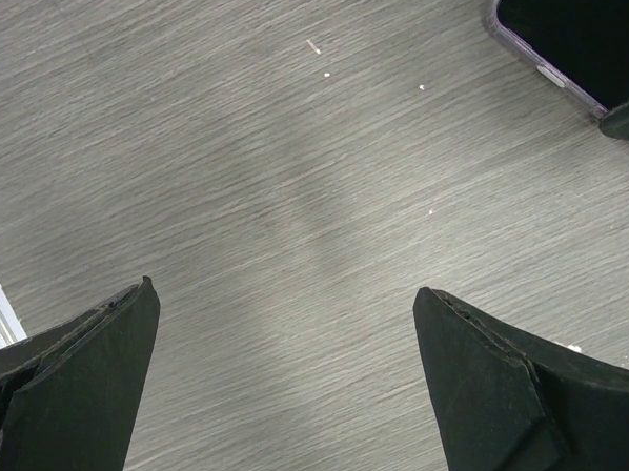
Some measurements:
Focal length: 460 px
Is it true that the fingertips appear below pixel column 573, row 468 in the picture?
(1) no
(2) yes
(1)
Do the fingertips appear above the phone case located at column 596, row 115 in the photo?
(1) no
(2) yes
(1)
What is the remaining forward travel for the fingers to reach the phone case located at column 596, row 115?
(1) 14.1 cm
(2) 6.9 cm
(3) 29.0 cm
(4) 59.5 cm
(1)
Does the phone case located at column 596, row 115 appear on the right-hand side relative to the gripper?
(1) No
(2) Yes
(2)
